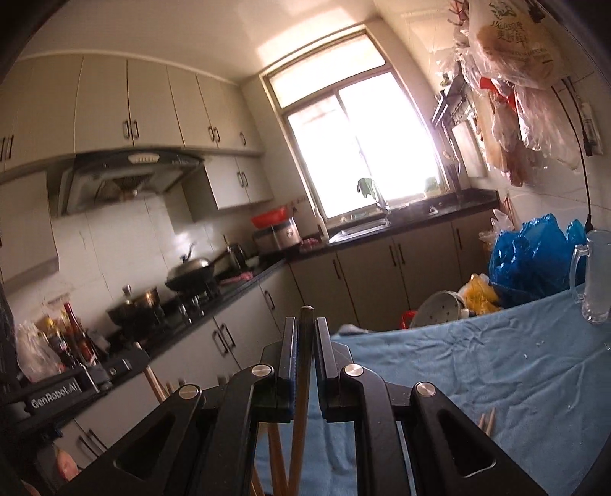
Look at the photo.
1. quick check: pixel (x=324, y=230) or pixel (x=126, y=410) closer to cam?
pixel (x=126, y=410)
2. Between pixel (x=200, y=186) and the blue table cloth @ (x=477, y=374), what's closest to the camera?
blue table cloth @ (x=477, y=374)
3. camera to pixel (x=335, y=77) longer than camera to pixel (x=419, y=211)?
yes
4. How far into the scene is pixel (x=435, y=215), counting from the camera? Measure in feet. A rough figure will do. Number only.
4
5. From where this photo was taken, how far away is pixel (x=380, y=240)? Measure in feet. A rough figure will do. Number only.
4
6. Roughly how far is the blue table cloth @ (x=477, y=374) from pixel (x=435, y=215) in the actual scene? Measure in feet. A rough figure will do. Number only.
4
